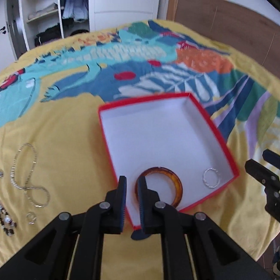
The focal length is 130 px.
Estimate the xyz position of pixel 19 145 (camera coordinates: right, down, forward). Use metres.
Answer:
(-0.262, 0.009, 0.199)

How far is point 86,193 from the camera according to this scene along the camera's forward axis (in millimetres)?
177

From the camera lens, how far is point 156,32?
583mm

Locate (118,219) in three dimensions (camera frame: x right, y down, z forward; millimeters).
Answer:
(-12, 45, 64)

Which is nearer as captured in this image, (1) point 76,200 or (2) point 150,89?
(1) point 76,200

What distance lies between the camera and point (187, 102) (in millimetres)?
279

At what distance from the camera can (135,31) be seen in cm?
65.7

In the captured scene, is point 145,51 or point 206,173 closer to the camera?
point 206,173

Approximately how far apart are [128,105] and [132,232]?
0.21 m

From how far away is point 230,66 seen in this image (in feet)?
1.12

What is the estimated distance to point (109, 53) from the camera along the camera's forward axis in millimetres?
441

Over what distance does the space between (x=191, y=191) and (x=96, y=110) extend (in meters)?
0.24

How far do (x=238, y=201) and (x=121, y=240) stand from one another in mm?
208

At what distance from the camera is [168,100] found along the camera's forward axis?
0.27 meters

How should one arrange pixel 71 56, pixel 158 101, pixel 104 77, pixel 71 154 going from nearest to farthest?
pixel 71 154 < pixel 158 101 < pixel 104 77 < pixel 71 56

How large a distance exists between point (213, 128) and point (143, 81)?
0.644ft

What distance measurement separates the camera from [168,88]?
1.080ft
